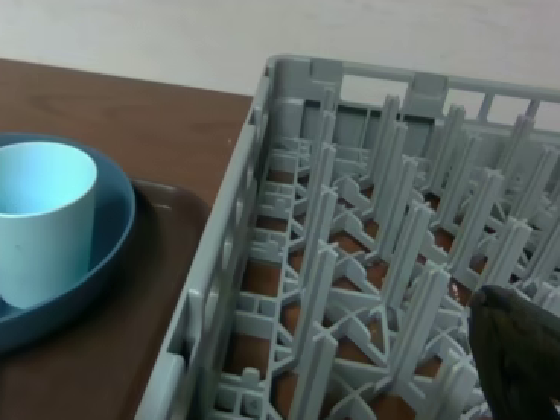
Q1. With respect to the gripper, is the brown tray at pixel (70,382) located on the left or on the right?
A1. left

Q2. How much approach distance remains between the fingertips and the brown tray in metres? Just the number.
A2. 0.119

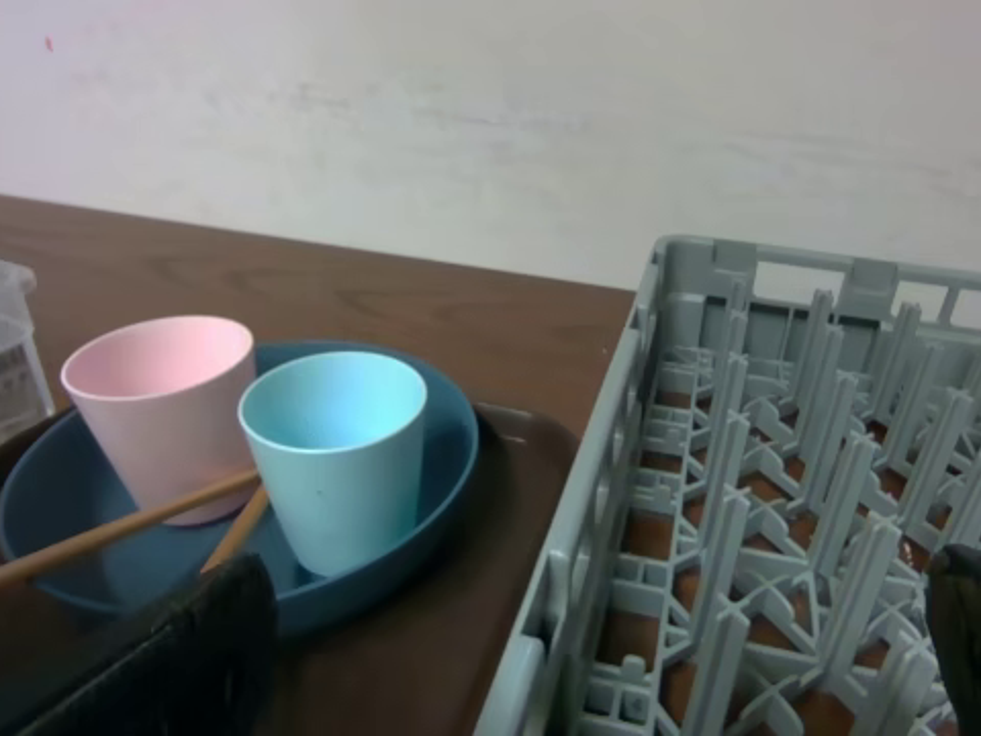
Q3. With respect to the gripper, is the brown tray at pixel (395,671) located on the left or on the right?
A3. left

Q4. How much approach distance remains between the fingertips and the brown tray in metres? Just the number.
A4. 0.121

